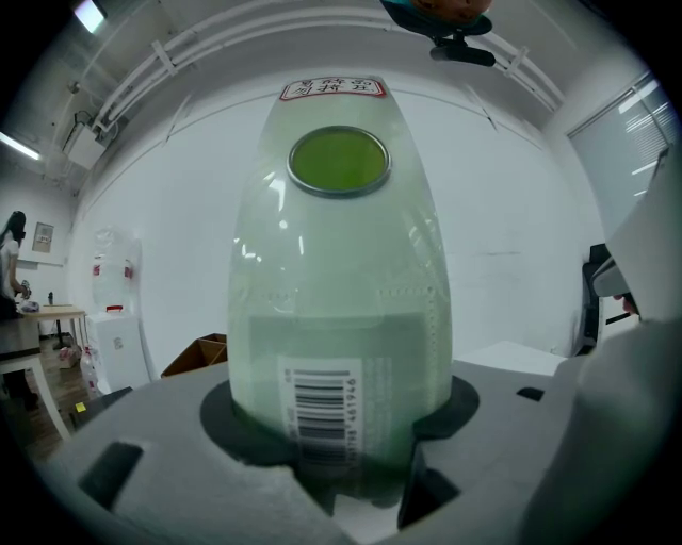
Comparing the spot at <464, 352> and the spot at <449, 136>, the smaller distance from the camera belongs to the spot at <464, 352>.
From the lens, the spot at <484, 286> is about 578 mm away.
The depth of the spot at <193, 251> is 569 mm.
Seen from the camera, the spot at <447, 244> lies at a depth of 590 mm.
